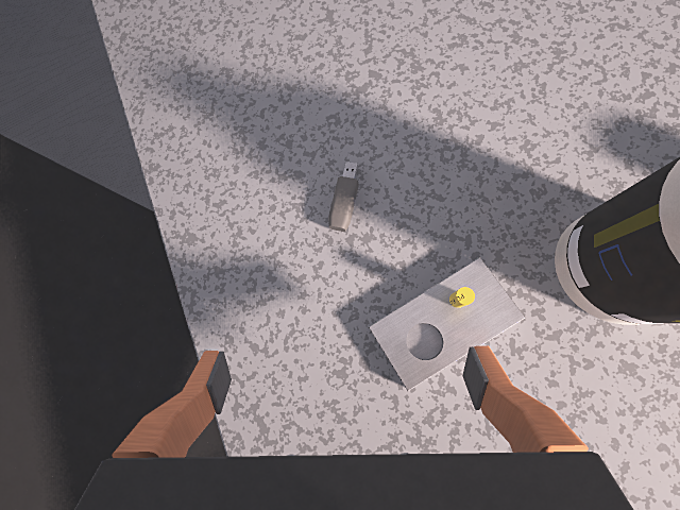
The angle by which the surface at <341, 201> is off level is 0°.
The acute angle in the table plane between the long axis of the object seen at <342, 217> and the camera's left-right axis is 77°.
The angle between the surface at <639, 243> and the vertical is 0°.
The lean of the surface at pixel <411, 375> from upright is 90°.
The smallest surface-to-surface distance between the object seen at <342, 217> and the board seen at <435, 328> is 6.1 centimeters.
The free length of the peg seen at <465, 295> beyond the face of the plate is 2.3 centimeters.
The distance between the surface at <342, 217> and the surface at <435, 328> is 9.0 centimeters.
